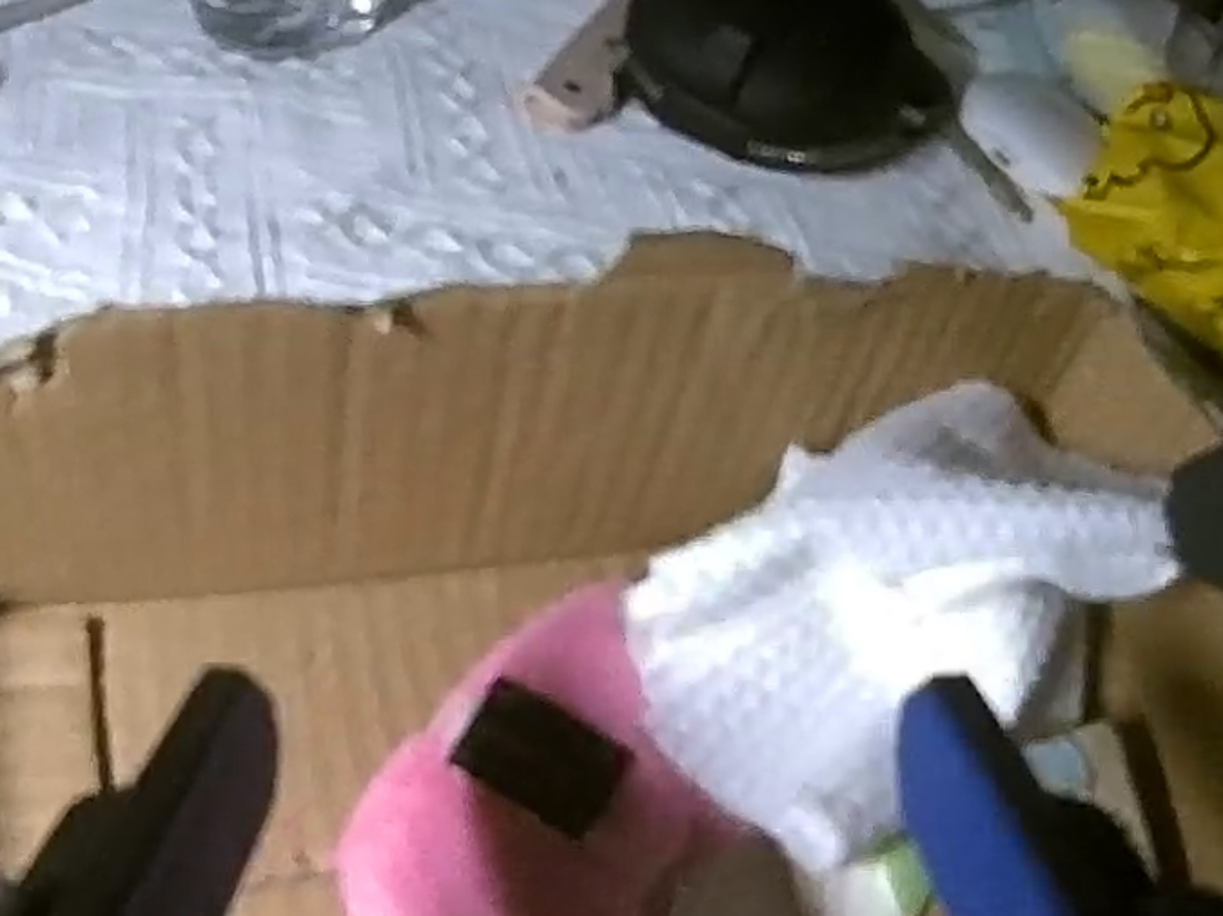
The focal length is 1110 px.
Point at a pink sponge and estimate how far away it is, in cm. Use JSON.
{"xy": [458, 889], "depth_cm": 14.9}
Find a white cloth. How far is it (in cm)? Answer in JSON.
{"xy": [942, 545], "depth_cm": 16.1}
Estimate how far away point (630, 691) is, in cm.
16.4
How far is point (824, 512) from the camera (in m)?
0.159
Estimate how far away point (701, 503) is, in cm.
21.5
